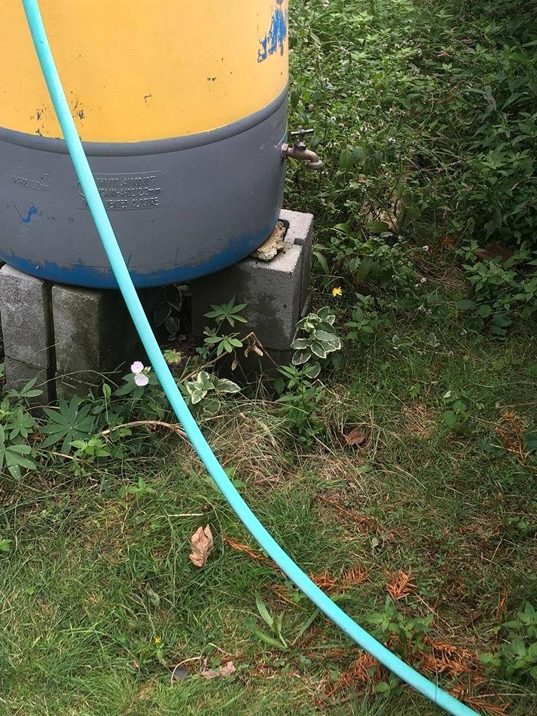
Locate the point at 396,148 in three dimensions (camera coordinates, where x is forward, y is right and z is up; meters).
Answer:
(3.32, 0.40, 0.65)

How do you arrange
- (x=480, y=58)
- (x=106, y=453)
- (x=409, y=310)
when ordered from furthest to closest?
(x=480, y=58), (x=409, y=310), (x=106, y=453)

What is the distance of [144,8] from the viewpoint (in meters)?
2.05

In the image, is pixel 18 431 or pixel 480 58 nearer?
pixel 18 431

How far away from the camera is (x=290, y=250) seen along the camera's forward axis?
266 cm

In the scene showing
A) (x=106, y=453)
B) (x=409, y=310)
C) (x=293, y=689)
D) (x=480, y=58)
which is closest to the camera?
(x=293, y=689)

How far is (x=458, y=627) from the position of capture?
2.12m

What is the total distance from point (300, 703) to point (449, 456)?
709mm

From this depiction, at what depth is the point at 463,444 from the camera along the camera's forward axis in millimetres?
2528

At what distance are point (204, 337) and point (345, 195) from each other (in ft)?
2.30

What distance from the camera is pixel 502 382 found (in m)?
2.67

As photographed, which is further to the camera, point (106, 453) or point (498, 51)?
point (498, 51)

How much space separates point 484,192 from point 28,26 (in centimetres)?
159

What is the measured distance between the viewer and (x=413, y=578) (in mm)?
2218

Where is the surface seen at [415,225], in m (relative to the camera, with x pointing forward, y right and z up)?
(3.21, 0.44, 0.40)

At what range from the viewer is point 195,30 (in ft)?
6.95

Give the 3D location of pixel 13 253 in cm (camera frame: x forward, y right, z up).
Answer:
(242, -56, 23)

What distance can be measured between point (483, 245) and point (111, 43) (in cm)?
150

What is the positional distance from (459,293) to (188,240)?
3.17ft

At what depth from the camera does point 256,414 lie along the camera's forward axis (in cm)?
257

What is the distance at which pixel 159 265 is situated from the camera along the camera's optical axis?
2.36 m

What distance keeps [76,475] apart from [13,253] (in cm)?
51
